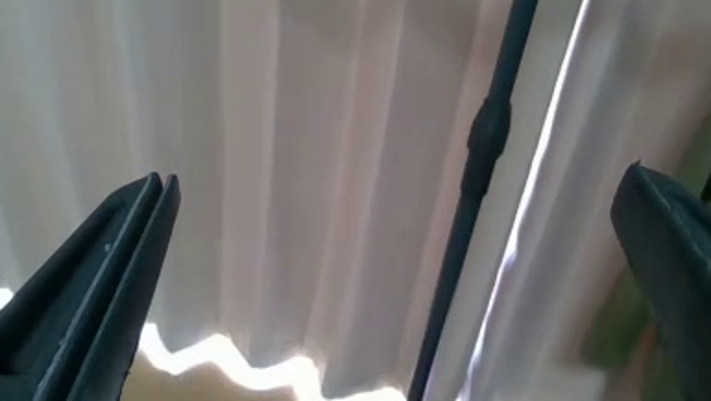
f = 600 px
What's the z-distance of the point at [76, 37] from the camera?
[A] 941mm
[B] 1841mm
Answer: [A] 941mm
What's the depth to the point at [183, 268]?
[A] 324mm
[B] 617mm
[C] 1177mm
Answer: [C] 1177mm
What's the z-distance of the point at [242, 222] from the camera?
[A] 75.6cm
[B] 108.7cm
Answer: [B] 108.7cm
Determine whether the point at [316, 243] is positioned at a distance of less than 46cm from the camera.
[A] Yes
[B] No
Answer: [B] No
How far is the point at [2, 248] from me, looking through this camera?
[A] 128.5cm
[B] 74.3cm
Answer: [A] 128.5cm
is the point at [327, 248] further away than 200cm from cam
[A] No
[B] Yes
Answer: [A] No
